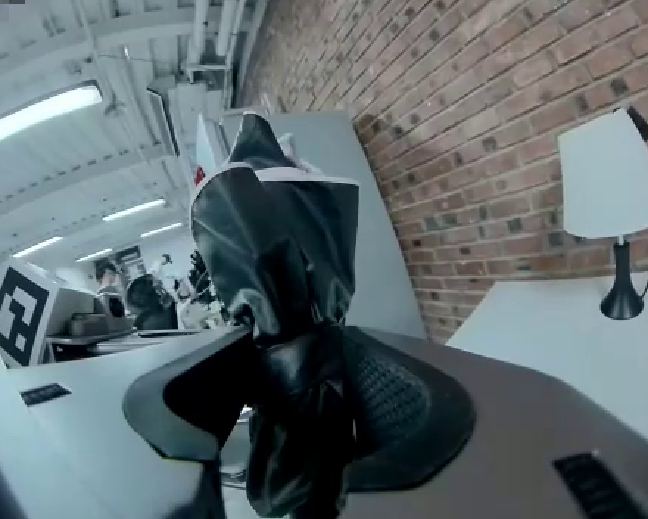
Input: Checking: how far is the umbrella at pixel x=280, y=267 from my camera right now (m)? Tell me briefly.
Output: Relative to the camera, the umbrella at pixel x=280, y=267 sits at a depth of 0.087 meters.
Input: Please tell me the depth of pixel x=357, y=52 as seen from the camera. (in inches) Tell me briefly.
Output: The distance from the camera to pixel x=357, y=52 is 24.5 inches.
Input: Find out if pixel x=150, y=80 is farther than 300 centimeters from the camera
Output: No.
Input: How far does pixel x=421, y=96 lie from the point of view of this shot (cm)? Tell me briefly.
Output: From the viewpoint of this photo, pixel x=421, y=96 is 55.4 centimeters away.
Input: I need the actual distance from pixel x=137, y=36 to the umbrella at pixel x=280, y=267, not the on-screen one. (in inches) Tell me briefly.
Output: distance from pixel x=137, y=36 to the umbrella at pixel x=280, y=267 is roughly 75.5 inches
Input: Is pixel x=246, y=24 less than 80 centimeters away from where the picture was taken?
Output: No.
